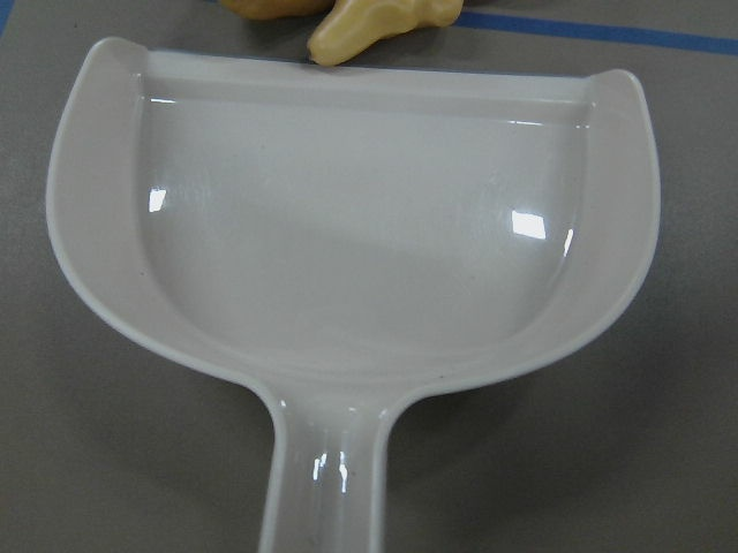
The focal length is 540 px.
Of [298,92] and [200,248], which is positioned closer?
[200,248]

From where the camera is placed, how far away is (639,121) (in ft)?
0.807

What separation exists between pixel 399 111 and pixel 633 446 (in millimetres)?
175

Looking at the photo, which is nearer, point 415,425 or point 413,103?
point 415,425

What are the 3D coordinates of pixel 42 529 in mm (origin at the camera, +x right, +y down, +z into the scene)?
(-120, 91, 195)

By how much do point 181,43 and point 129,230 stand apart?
4.06 inches

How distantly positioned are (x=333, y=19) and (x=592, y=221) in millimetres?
146

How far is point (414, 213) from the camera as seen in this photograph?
0.773ft

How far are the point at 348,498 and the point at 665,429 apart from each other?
128mm

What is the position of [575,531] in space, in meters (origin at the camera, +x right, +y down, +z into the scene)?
(0.077, 0.094, 0.199)

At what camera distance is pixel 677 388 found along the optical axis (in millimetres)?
216

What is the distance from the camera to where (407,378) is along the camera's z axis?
201 millimetres

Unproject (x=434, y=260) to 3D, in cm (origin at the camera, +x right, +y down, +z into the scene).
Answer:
(2.8, -0.8, 22.9)

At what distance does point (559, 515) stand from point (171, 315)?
0.556ft

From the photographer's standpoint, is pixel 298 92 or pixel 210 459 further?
pixel 298 92

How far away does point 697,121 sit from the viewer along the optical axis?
0.837 feet

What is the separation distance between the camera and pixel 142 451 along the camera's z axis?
204mm

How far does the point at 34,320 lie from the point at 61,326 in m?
0.012

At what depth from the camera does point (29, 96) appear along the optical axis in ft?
0.825

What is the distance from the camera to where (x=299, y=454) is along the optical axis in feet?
0.595

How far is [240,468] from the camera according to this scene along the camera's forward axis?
20.3 centimetres
